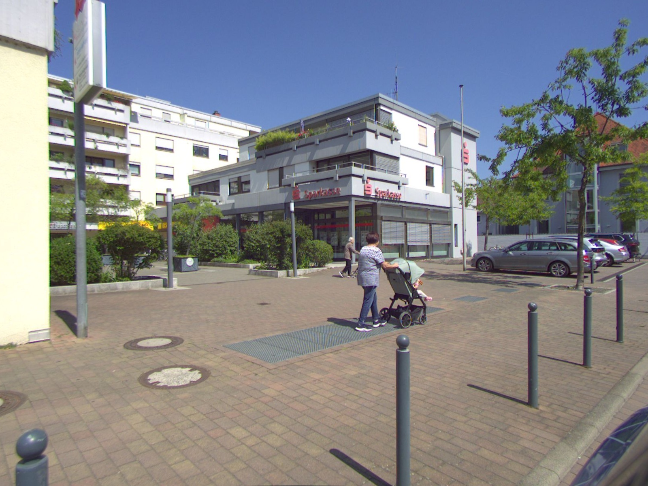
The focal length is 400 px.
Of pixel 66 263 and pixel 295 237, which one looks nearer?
pixel 66 263

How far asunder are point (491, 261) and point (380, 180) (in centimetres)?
790

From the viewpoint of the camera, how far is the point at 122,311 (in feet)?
25.3

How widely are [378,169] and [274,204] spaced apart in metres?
6.57

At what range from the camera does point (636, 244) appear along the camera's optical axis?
82.7 feet

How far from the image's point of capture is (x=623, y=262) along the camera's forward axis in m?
24.9

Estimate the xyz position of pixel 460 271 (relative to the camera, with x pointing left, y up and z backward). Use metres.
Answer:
(-5.76, -1.15, -17.55)

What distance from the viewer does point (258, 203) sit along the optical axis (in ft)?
84.8

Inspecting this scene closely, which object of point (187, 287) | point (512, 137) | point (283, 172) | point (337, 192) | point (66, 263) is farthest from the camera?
point (283, 172)

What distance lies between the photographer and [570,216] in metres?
35.7

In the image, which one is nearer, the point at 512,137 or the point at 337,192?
the point at 512,137

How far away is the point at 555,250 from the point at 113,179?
3323 centimetres

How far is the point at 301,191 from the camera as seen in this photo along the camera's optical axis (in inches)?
912

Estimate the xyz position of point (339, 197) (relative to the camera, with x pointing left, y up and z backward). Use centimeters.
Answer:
(-79, 235, -2143)

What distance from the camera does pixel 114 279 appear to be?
12.0 m

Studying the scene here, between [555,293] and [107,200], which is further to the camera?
[107,200]

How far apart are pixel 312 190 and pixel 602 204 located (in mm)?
26830

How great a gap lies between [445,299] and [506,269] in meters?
10.2

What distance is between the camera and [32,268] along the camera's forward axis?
5.22 meters

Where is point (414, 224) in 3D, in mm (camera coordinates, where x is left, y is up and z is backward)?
(-5555, 1086, -25218)

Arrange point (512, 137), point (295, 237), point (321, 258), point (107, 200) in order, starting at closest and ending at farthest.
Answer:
point (512, 137)
point (295, 237)
point (321, 258)
point (107, 200)

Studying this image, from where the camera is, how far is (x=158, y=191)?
38.8 m

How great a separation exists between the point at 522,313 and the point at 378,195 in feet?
48.0
